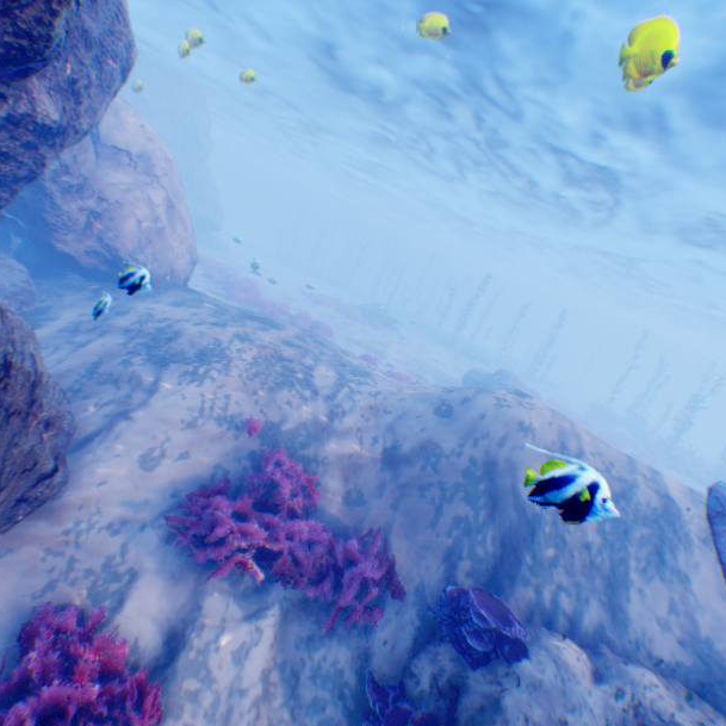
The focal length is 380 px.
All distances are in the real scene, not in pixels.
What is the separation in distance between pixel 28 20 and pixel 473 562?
27.6 feet

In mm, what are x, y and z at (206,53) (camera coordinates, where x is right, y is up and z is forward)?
(-10183, 20250, 25071)

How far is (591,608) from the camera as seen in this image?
612cm

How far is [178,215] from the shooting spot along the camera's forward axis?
13028 millimetres

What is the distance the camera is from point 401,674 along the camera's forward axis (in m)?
5.32

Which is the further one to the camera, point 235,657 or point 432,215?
point 432,215

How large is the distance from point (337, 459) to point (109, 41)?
8143 mm

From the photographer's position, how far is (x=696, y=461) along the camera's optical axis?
31.3m

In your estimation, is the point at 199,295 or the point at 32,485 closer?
the point at 32,485

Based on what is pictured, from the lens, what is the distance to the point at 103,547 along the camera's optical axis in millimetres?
5106

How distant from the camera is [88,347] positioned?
8332mm

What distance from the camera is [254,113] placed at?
1397 inches

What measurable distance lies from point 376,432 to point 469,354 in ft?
96.3

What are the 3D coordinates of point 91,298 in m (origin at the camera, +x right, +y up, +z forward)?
(-7.24, 1.71, 10.29)

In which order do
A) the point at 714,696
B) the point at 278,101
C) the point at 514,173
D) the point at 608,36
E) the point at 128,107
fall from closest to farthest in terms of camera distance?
the point at 714,696 < the point at 608,36 < the point at 128,107 < the point at 514,173 < the point at 278,101

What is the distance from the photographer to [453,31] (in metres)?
12.7

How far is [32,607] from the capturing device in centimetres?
429

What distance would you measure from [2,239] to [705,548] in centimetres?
1830

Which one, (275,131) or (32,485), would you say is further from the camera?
(275,131)

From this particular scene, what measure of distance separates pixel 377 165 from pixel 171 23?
17.4 metres

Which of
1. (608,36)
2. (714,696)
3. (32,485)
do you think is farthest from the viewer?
(608,36)

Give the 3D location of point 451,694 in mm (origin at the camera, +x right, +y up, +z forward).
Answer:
(1116, -4176, 4793)

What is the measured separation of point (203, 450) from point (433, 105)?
1948 cm
